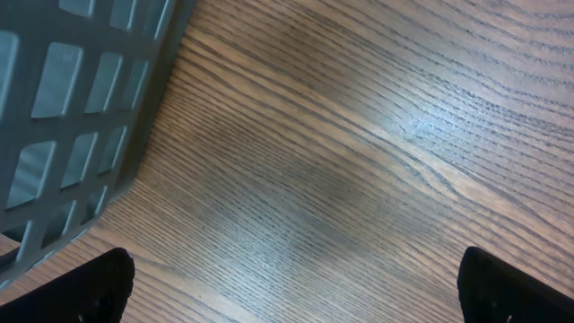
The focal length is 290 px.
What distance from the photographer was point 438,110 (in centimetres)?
17.1

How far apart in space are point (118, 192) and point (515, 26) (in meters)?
0.26

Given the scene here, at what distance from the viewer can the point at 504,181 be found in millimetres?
172

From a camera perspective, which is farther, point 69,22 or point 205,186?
point 205,186

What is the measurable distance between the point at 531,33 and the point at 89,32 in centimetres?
21.2

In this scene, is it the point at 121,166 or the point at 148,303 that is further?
the point at 148,303

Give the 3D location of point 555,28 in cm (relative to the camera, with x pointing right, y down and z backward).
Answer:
(14.3, -7.2, -15.5)

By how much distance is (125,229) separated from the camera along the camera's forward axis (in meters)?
0.22

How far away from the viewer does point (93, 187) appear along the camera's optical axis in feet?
0.50

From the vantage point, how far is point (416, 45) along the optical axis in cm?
16.7

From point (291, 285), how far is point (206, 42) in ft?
0.57

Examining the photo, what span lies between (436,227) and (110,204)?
0.23 m

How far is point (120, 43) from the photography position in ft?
0.40

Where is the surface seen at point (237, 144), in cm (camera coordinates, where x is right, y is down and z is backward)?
(-3.5, -1.2, -19.5)

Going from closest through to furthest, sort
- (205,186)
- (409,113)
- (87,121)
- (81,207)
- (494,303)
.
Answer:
(494,303)
(87,121)
(81,207)
(409,113)
(205,186)

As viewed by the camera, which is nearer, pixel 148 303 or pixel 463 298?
pixel 463 298

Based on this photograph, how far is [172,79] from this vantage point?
0.19m

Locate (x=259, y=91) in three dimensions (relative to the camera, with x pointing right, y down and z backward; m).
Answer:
(-0.019, -0.045, -0.187)

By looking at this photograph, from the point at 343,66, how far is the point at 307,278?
14.3 centimetres

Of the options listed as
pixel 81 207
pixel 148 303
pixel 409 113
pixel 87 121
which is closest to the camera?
pixel 87 121

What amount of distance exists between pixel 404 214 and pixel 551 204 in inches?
3.25

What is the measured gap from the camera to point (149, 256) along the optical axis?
0.730 feet

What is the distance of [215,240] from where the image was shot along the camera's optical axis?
0.21 metres
